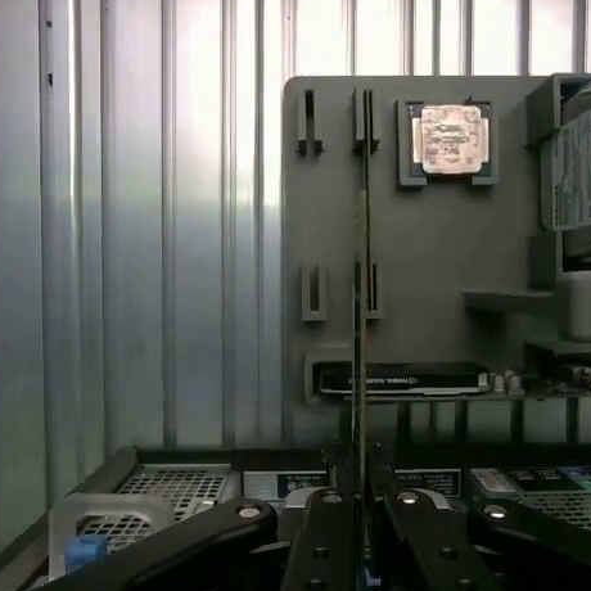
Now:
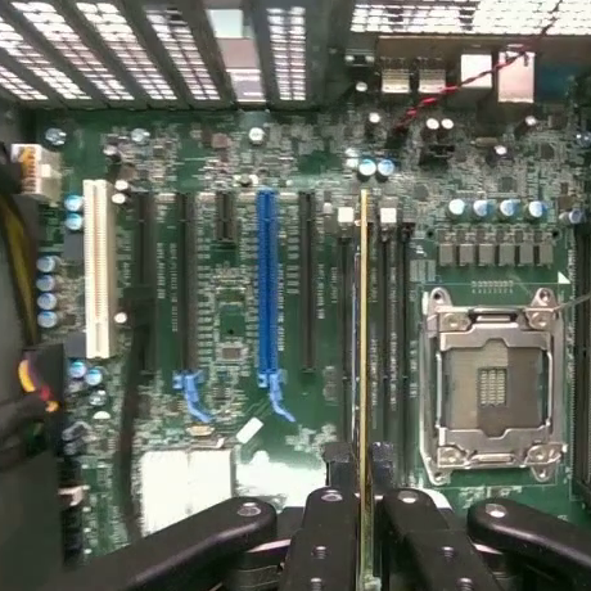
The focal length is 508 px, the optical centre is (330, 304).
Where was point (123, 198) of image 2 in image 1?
hidden
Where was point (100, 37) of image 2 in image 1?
hidden
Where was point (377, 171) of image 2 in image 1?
hidden
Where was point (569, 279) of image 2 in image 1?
out of view
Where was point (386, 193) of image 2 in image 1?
hidden
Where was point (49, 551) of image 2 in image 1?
out of view
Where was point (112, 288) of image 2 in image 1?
out of view
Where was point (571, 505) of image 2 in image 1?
out of view
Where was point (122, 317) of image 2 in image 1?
out of view
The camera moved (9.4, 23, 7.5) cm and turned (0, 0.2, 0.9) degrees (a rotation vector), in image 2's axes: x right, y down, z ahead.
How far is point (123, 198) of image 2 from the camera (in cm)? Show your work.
In image 1: hidden, so can't triangulate
Depth ≈ 24.6 cm
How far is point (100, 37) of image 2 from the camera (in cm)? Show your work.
In image 1: hidden, so can't triangulate
Depth ≈ 18.3 cm
